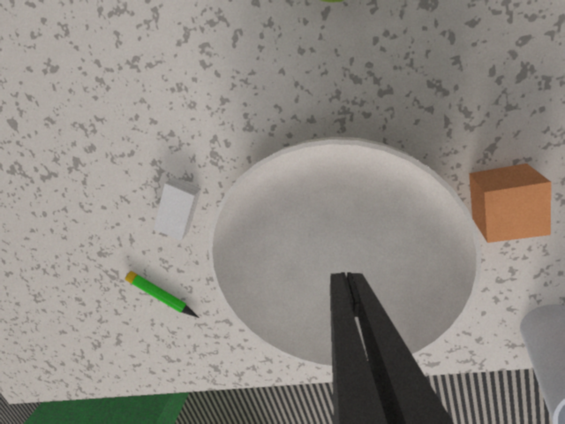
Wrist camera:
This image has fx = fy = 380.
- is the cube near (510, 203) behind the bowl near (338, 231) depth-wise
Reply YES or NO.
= NO
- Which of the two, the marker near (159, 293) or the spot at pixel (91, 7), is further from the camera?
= marker near (159, 293)
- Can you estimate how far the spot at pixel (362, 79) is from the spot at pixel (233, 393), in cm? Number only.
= 147.8
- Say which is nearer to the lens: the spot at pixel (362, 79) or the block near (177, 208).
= spot at pixel (362, 79)
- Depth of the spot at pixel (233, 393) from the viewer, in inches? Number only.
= 58.6
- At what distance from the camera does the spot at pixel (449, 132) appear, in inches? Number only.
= 11.4
